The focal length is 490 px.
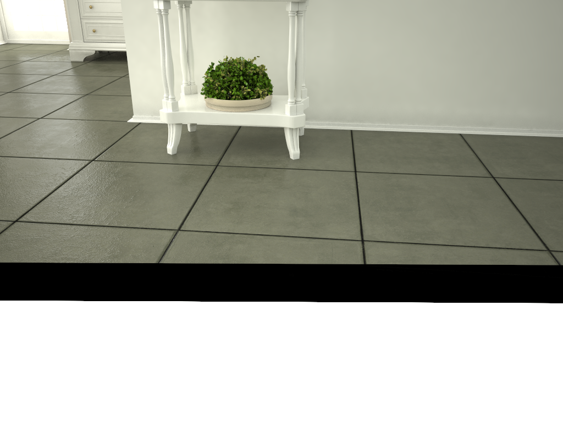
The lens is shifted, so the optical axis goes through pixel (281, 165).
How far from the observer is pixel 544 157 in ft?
7.54

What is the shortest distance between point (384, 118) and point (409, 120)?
13cm

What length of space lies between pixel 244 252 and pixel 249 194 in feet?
1.39

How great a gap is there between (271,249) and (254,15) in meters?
1.45

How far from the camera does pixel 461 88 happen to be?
8.42ft

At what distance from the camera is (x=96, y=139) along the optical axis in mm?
2507

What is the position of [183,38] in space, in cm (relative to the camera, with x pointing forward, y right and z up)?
(243, -49, 64)

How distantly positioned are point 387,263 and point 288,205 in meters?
0.48

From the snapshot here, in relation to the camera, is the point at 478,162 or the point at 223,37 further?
the point at 223,37

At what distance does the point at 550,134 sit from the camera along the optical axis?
2601mm

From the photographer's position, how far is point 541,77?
2502 millimetres

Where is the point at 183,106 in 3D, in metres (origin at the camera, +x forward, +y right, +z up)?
(2.31, -0.46, 0.28)

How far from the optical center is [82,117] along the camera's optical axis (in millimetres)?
2875

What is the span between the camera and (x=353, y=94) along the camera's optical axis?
2635 millimetres

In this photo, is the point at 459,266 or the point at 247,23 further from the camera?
the point at 247,23

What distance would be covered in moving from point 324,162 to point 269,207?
52 centimetres

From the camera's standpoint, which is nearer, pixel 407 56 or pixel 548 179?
pixel 548 179

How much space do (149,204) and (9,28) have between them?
4.97 meters

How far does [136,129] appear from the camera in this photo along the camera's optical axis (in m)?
2.67

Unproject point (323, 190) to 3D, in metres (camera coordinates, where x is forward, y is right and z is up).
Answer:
(1.94, 0.17, -0.10)

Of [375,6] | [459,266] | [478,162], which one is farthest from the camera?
[375,6]

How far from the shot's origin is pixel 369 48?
8.32ft

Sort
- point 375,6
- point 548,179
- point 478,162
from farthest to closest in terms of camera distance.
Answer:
1. point 375,6
2. point 478,162
3. point 548,179
